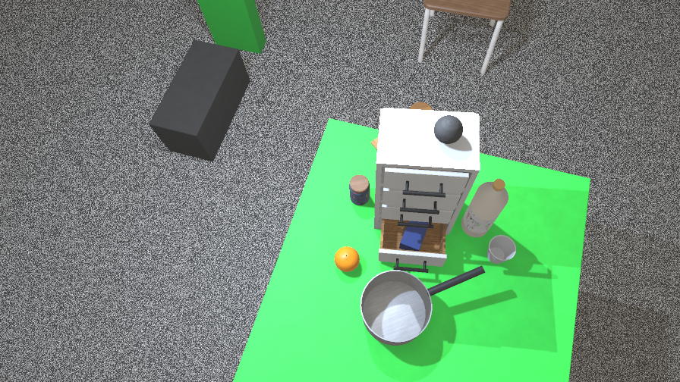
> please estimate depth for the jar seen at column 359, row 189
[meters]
Roughly 1.47 m from the viewpoint.
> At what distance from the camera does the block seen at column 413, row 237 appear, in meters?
Maybe 1.44 m.
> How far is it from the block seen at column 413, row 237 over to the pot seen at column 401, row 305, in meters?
I'd say 0.21 m.
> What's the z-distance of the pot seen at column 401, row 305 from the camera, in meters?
It's roughly 1.43 m from the lens.
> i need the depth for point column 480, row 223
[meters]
It's 1.39 m away.
